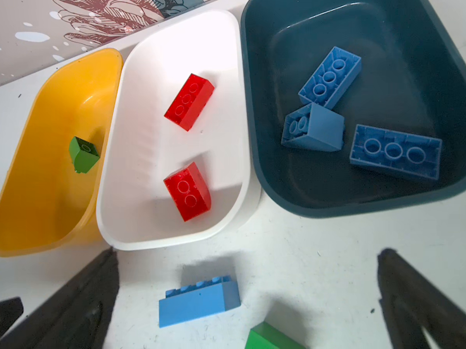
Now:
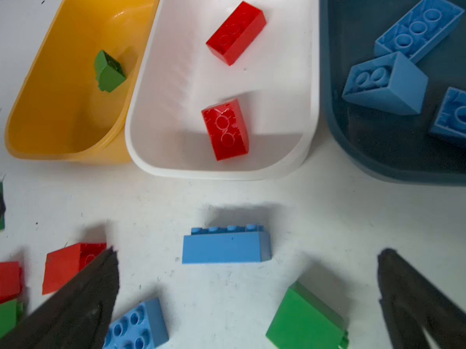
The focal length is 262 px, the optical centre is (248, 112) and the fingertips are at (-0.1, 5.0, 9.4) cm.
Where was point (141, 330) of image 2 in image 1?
out of view
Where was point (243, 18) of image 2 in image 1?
[193, 88]
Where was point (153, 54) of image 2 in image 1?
[117, 133]
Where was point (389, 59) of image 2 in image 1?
[308, 108]
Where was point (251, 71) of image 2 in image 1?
[207, 132]
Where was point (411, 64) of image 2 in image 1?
[326, 110]
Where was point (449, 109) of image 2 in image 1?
[361, 142]
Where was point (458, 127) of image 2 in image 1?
[368, 157]
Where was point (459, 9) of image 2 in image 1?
[357, 57]
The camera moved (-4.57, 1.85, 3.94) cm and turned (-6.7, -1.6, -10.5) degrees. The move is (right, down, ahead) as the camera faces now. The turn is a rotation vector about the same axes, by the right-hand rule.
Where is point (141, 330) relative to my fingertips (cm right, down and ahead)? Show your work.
Match in image 1: out of view, so can't triangulate
Depth by eye ≈ 20.3 cm
Right of the camera ≈ -8.3 cm
Down from the camera ≈ 16.0 cm
From the fingertips = (right, down, depth) - fingertips = (-8.3, 16.0, 20.3) - (-0.1, 5.0, 9.4) = (-8.2, 11.0, 10.9) cm
Between the fingers? no
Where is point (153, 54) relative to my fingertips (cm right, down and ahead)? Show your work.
Match in image 1: (117, 133)
Lens distortion: small, but non-square pixels can throw off triangulation
Depth by eye ≈ 25.8 cm
Right of the camera ≈ -9.4 cm
Down from the camera ≈ -5.4 cm
From the fingertips = (right, down, depth) - fingertips = (-9.4, -5.4, 25.8) - (-0.1, 5.0, 9.4) = (-9.3, -10.4, 16.4) cm
Between the fingers? no
